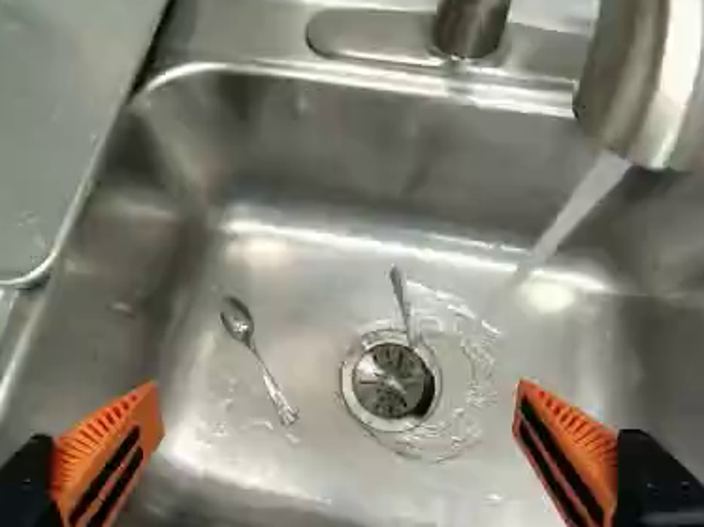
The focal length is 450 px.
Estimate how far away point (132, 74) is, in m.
0.342
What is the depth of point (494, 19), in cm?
31.6
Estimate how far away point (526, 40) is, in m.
0.364
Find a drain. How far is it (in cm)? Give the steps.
Position in the image: (388, 379)
Endpoints: (347, 355), (429, 408)
Apparent size = sqrt((429 - 347)^2 + (408 - 355)^2) = 98 px
Real size ≈ 10.7 cm
Distance = focal length * real size / apparent size = 450 * 10.7 / 98 = 49.1 cm
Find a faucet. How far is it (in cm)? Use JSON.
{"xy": [682, 49], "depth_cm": 13.5}
